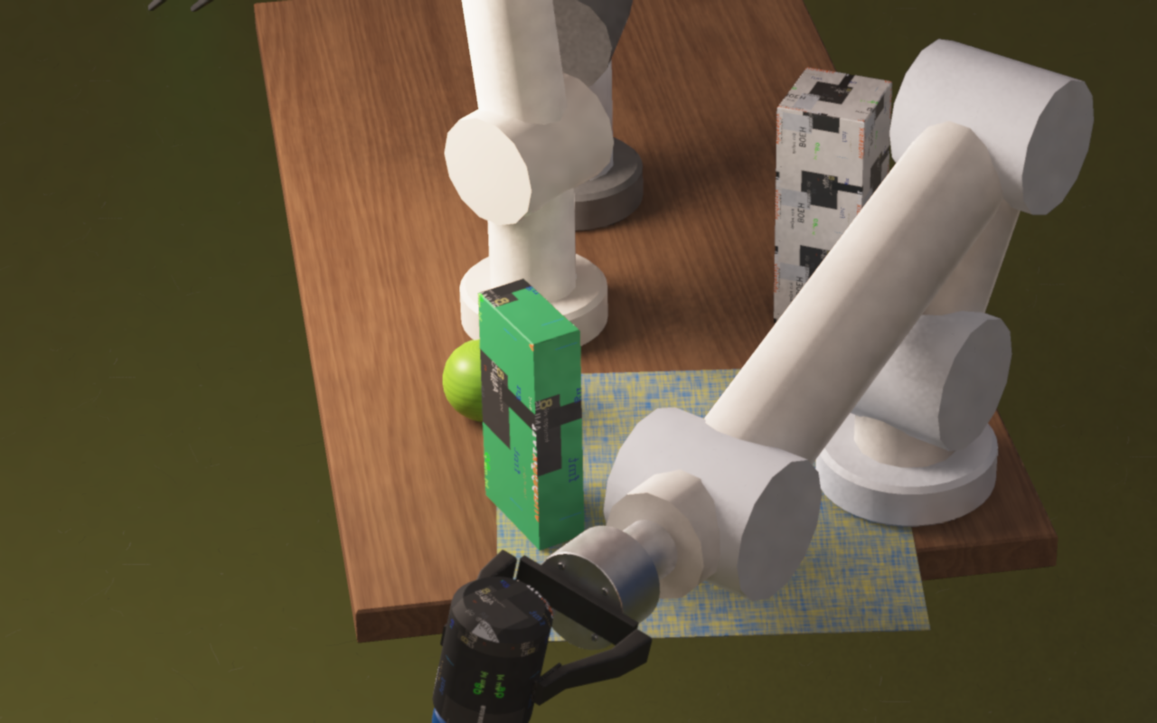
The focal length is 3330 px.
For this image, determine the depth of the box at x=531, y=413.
2.30 m
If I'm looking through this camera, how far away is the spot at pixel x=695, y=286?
2.65 m
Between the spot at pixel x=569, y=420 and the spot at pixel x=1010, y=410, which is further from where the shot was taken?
The spot at pixel x=1010, y=410
